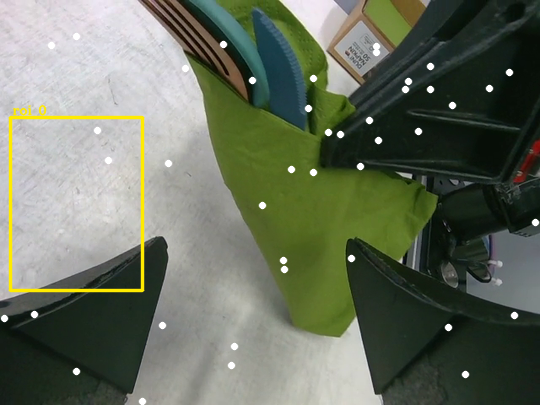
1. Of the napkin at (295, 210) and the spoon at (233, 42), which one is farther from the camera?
The napkin.
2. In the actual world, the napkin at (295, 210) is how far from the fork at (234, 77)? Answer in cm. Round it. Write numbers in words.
Seven centimetres.
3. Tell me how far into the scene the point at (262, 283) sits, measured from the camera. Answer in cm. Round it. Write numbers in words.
Twenty-four centimetres.
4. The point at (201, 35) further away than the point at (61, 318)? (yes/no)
Yes.
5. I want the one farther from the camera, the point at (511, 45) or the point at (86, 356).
The point at (511, 45).
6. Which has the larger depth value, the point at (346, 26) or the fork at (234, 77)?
The point at (346, 26).
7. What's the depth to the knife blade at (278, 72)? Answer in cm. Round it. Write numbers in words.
Eleven centimetres.
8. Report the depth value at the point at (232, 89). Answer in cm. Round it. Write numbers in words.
Twelve centimetres.
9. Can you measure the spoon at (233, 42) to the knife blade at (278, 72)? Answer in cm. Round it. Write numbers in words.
Two centimetres.
